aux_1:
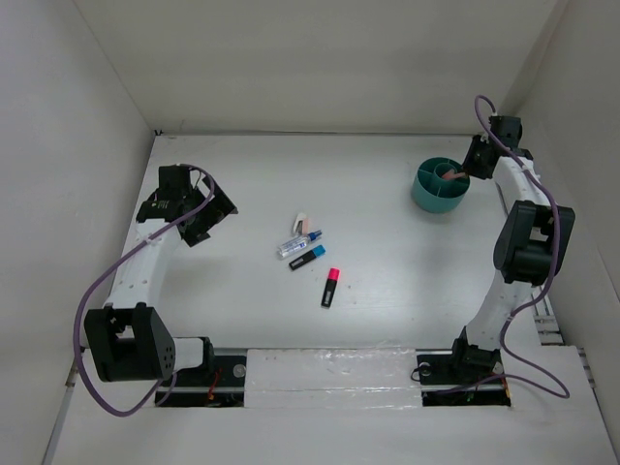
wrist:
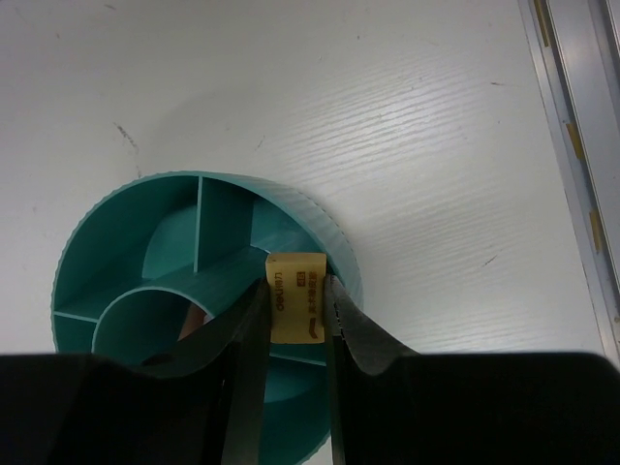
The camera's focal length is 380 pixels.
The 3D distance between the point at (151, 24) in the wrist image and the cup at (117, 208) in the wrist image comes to 14.4 centimetres.
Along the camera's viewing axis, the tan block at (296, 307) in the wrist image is 14.4 centimetres out.
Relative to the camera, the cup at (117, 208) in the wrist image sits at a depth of 18.5 centimetres.
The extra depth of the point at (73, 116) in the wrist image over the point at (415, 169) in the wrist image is 3.8 centimetres.
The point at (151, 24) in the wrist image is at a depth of 25.1 centimetres.
